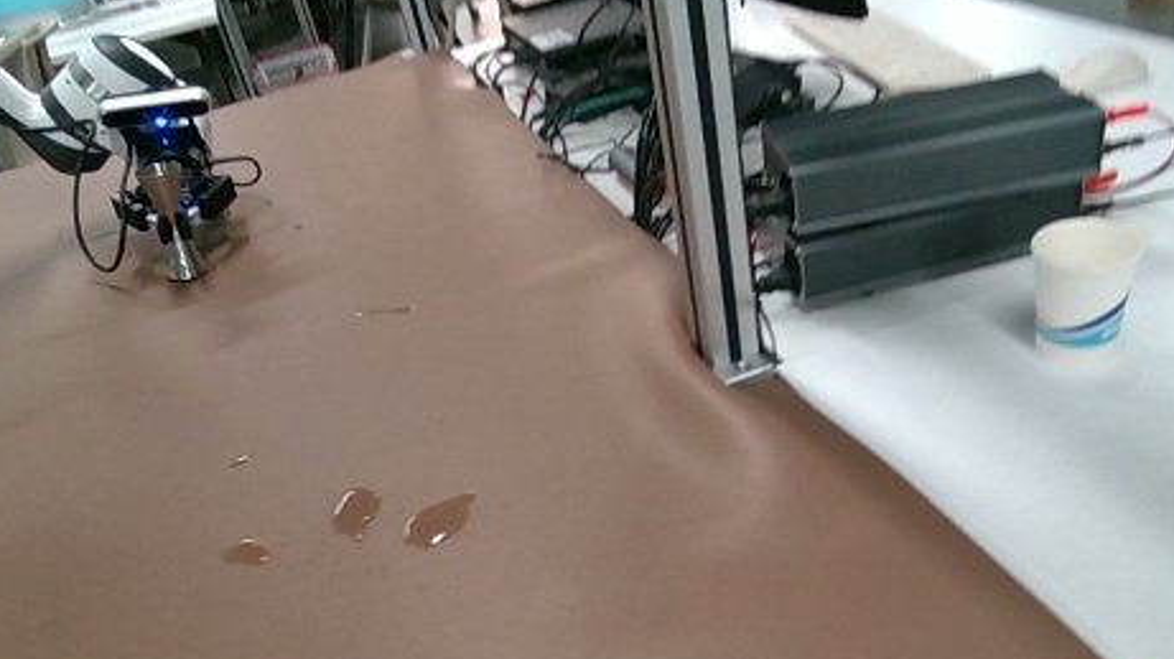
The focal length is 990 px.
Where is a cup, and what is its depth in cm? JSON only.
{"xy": [1086, 258], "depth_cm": 64.1}
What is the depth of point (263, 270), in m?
1.050
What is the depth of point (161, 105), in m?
1.034
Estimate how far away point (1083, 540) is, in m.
0.555
